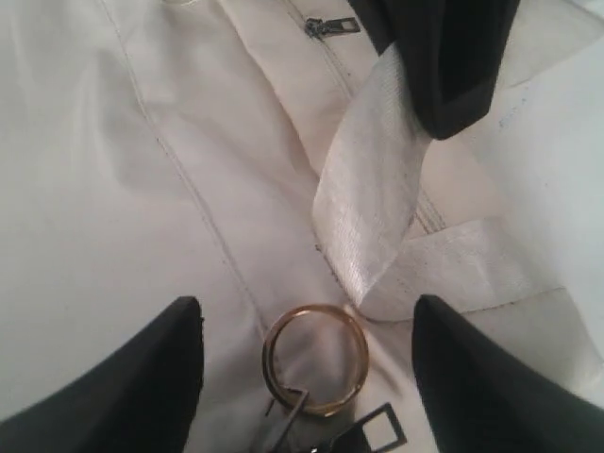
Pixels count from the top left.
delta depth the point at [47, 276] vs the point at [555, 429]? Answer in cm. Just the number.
17.4

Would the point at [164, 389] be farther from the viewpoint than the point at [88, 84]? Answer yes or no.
no

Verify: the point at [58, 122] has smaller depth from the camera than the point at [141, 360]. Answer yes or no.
no

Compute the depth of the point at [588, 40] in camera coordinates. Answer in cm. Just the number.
25.1

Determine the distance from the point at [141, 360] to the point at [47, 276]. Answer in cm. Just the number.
18.2

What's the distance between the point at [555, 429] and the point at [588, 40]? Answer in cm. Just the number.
25.2

